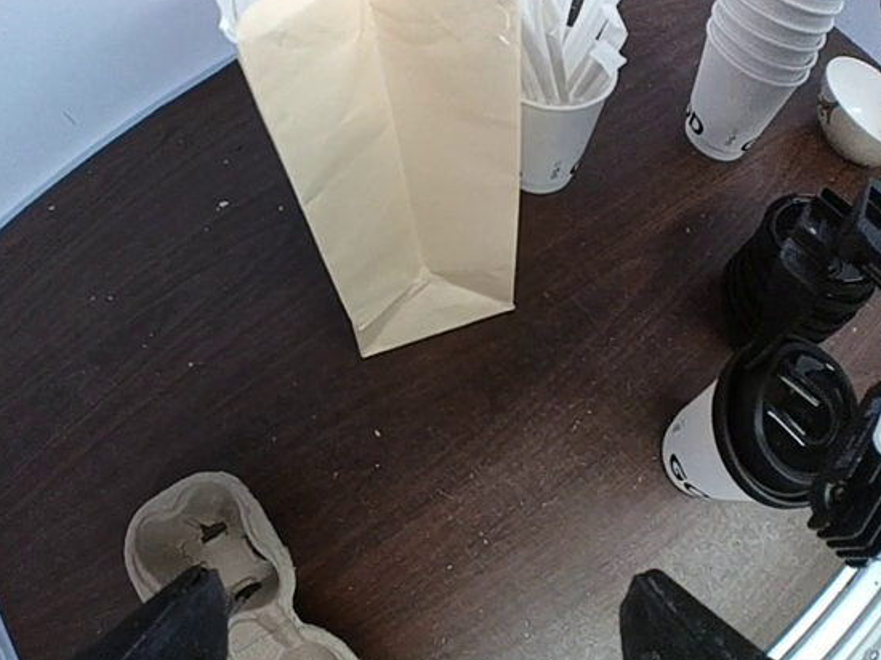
Would moving the gripper left take it toward the brown paper bag at (378, 53)? yes
To reach the cup at (734, 103), which way would the brown paper bag at (378, 53) need to slide across the image, right or left? right
Does sliding the cup at (734, 103) across to the brown paper bag at (378, 53) bring it closer to the camera or take it farther from the camera? closer
up or down in the image to move the gripper toward the brown paper bag at (378, 53)? up
